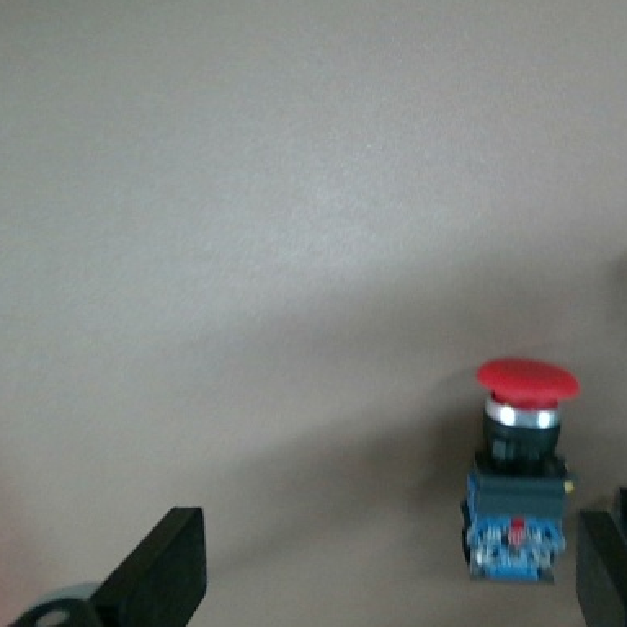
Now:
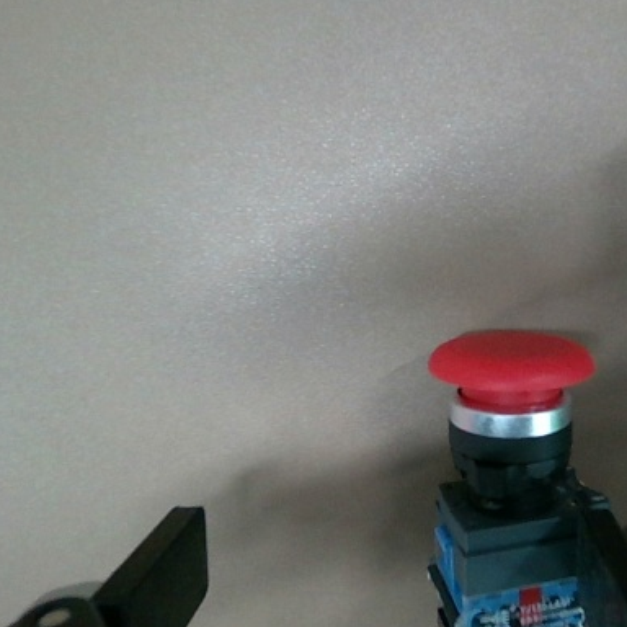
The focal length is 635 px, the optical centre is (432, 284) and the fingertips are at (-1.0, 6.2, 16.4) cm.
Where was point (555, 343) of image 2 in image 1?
[559, 372]
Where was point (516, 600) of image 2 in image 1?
[508, 524]
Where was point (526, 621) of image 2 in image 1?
[512, 540]
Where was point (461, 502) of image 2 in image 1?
[484, 461]
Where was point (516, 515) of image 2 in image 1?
[518, 473]
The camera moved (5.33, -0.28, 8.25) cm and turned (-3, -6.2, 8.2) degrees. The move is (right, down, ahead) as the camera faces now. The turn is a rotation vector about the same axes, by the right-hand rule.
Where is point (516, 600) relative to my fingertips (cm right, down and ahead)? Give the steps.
Match in image 1: (508, 524)
Lens distortion: small
Without the rotation = (508, 524) rotated by (3, 6.2, -8.2) degrees = (608, 473)
Shift in y = 473 − 600 = -127 px
Pixels from centre = 473 − 284 = 189 px
Depth = (focal length × move down − pixels from centre × move ahead) / shift = (635 × (-0.28) − 189 × 8.25) / (-127) = (-177.8 − 1559.25) / (-127) = -1737.05 / (-127) = 13.7 cm
Right of the camera = (x − centre x) × depth / focal length = (516 − 432) × 13.7 / 635 = 1.8 cm
Down from the camera = (y − centre y) × depth / focal length = (600 − 284) × 13.7 / 635 = 6.8 cm
Offset = (right, down, depth) − fingertips = (1.8, 6.8, 13.7) − (-1.0, 6.2, 16.4) = (2.8, 0.6, -2.7) cm
If I closed now, would that point be between the fingertips? maybe
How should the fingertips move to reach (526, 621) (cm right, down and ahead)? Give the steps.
Match in image 1: (512, 540)
Lens distortion: small
Without the rotation = (512, 540) rotated by (3, 6.2, -8.2) degrees = (614, 489)
Shift in y = 489 − 621 = -132 px
Pixels from centre = 489 − 284 = 205 px
Depth = (focal length × move down − pixels from centre × move ahead) / shift = (635 × (-0.28) − 205 × 8.25) / (-132) = (-177.8 − 1691.25) / (-132) = -1869.05 / (-132) = 14.2 cm
Right of the camera = (x − centre x) × depth / focal length = (526 − 432) × 14.2 / 635 = 2.1 cm
Down from the camera = (y − centre y) × depth / focal length = (621 − 284) × 14.2 / 635 = 7.5 cm
Offset = (right, down, depth) − fingertips = (2.1, 7.5, 14.2) − (-1.0, 6.2, 16.4) = (3.1, 1.3, -2.2) cm
If I closed now, would that point be between the fingertips? maybe
